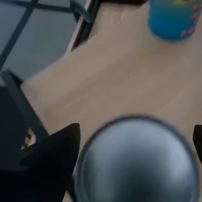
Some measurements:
> How far are the gripper fingertips from the shelf board at (168, 84)?
approx. 12 cm
